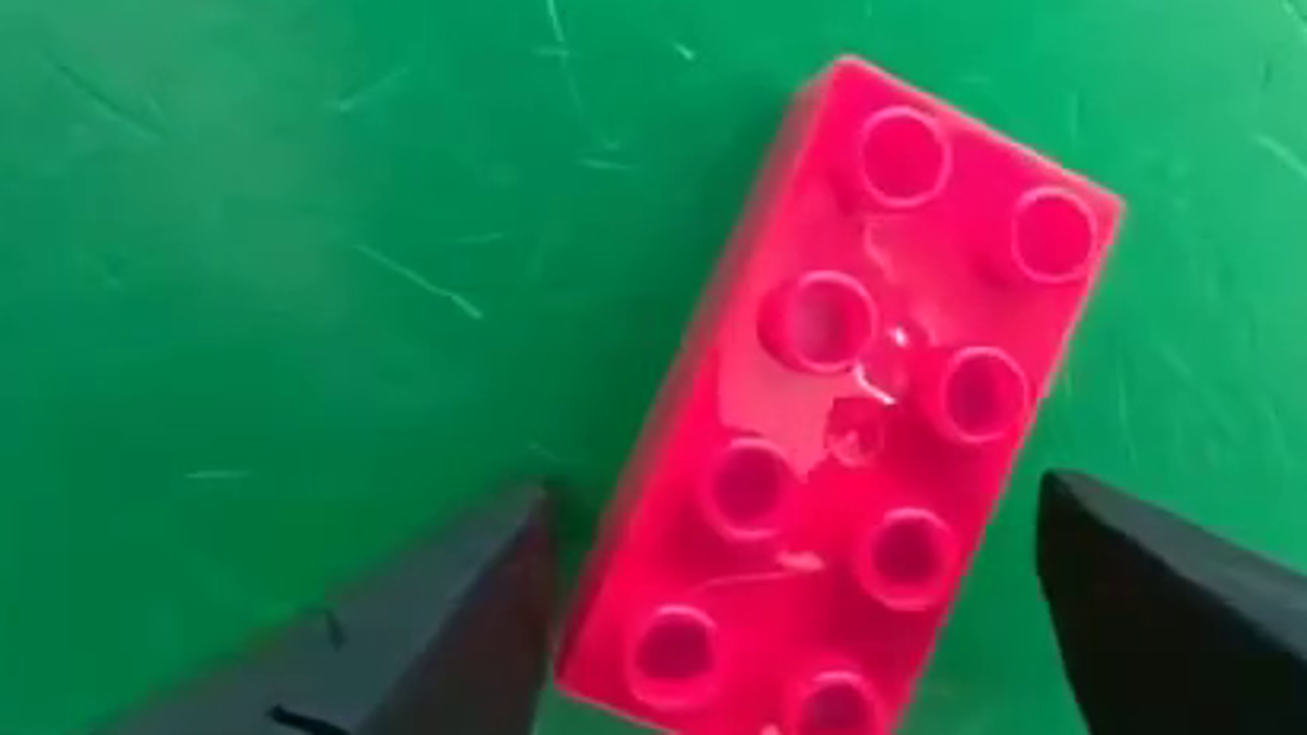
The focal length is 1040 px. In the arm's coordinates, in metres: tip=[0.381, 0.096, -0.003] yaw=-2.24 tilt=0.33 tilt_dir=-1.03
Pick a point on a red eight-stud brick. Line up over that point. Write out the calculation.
Red eight-stud brick: pixel (847, 424)
Where the gripper would land: (826, 531)
Offset right in the image ~ -0.003 m
Offset up in the image ~ 0.015 m
Image right, in the arm's axes = (cos(yaw), sin(yaw)) = (cos(-2.24), sin(-2.24)) = (-0.620, -0.784)
Image up, in the arm's axes = (-sin(yaw), cos(yaw)) = (0.784, -0.620)
Move = offset right * image right + offset up * image up = -0.003 * (-0.620, -0.784) + 0.015 * (0.784, -0.620) = (0.014, -0.007) m
Target = tip + move = (0.381, 0.096) + (0.014, -0.007) = (0.395, 0.089) m
Distance to move = sqrt(0.014**2 + (-0.007)**2) = 0.016 m
Lined up already (within 0.02 m)? 0.016 < 0.02, so yes
